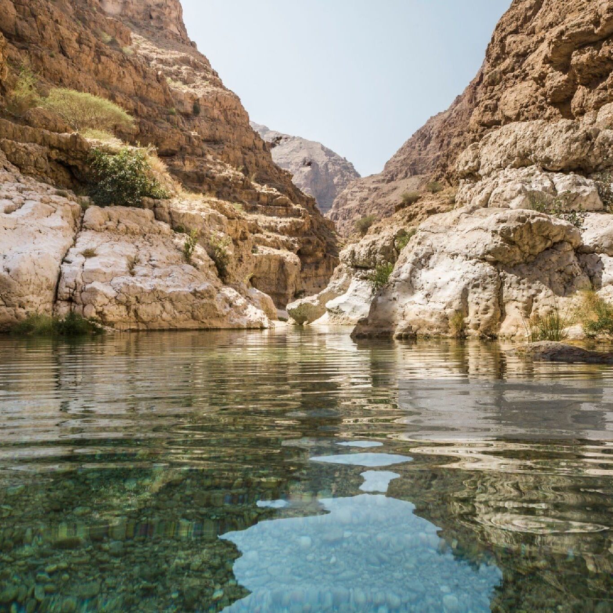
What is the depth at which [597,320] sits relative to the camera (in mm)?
8359

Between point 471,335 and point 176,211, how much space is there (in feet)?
46.2

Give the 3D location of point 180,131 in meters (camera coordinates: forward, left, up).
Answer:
(45.66, 12.16, 16.83)

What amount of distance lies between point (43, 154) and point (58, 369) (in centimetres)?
1680

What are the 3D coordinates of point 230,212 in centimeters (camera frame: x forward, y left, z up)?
(2480, 399, 491)

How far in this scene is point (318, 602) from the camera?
937 mm

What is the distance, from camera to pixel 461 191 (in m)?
25.4

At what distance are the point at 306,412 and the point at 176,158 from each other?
1791 inches

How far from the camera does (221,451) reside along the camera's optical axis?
1.89 meters

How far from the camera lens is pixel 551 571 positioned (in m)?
1.00

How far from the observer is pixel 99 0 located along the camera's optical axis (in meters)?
59.9

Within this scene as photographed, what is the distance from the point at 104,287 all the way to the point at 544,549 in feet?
50.9

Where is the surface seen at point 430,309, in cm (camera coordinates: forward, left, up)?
(1130, -297, -6)

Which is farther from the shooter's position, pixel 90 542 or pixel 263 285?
pixel 263 285

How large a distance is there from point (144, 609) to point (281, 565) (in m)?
0.30

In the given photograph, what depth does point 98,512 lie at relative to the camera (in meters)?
1.29

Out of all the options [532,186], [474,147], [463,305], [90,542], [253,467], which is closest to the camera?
[90,542]

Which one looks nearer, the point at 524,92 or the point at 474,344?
the point at 474,344

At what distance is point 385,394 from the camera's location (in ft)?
11.2

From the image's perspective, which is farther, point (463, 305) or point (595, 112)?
point (595, 112)

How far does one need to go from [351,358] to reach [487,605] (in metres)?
5.60

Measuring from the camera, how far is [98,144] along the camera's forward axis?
20750mm

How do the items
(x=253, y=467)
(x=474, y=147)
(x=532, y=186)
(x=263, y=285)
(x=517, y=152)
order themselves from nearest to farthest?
(x=253, y=467) < (x=532, y=186) < (x=517, y=152) < (x=474, y=147) < (x=263, y=285)
